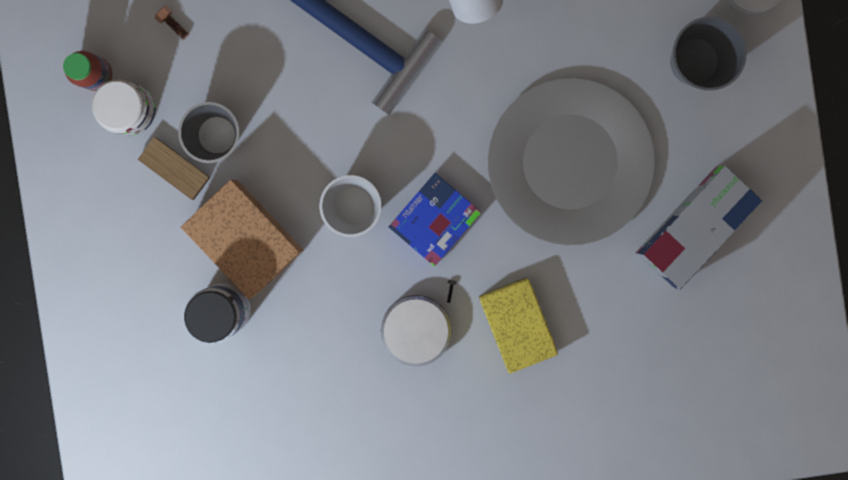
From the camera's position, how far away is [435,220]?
2116mm

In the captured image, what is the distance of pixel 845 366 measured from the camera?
7.047 ft

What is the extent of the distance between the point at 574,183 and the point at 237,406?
494 mm

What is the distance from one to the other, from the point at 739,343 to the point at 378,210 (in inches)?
18.70

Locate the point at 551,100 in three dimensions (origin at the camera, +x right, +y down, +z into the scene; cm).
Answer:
(15.5, -16.9, 213.0)

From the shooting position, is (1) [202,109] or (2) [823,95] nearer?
(1) [202,109]

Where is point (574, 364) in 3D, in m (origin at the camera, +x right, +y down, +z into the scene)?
(0.184, 0.152, 2.148)

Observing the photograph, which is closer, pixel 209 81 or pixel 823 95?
pixel 209 81

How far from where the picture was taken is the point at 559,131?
2.138 meters

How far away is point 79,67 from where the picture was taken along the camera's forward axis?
2.023 m

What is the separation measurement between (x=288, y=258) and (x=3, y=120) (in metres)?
0.940

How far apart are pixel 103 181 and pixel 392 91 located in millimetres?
370

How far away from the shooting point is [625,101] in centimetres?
212.6

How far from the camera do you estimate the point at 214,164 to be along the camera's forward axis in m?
2.143

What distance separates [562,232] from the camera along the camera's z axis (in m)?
2.132

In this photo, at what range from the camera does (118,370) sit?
7.049ft

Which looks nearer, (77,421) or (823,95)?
(77,421)
